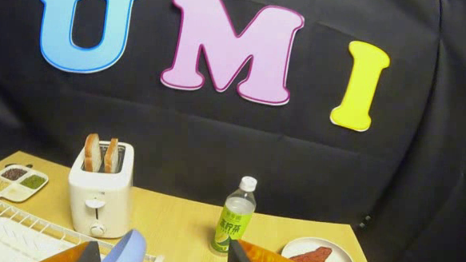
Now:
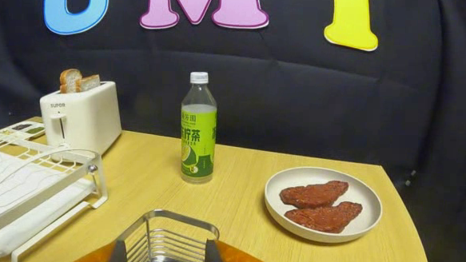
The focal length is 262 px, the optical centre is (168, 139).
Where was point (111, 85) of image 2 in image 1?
[131, 152]
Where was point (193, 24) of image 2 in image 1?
[217, 91]
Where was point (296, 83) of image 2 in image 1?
[295, 155]
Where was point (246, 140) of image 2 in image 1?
hidden
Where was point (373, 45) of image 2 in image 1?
[366, 127]
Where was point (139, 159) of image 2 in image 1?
[163, 228]
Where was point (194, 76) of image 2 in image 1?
[244, 180]
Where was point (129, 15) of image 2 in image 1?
[145, 62]
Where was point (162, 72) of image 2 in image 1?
[174, 133]
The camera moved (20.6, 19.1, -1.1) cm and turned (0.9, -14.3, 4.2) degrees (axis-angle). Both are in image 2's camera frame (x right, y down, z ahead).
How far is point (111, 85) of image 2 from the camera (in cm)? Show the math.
In image 1: (131, 152)
Lens distortion: too large to triangulate
Estimated depth ≈ 60.0 cm
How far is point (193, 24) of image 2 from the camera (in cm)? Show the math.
In image 1: (217, 91)
Lens distortion: too large to triangulate
Estimated depth ≈ 61.3 cm
